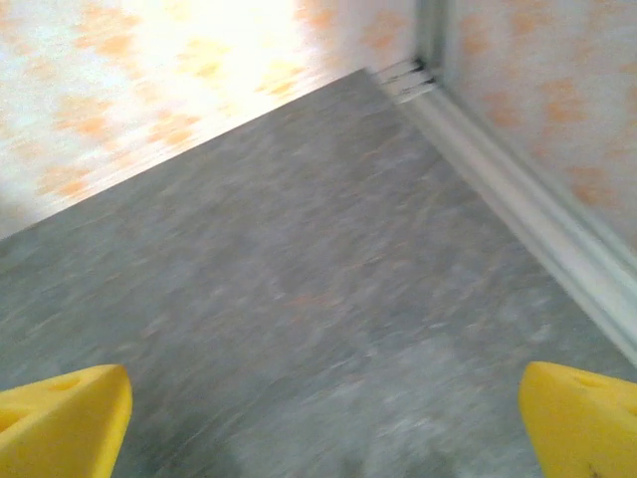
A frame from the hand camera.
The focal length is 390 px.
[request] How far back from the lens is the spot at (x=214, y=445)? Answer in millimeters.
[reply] 312 mm
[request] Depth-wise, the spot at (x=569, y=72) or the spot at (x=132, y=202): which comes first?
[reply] the spot at (x=569, y=72)
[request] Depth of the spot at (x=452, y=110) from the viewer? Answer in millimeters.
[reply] 475 mm
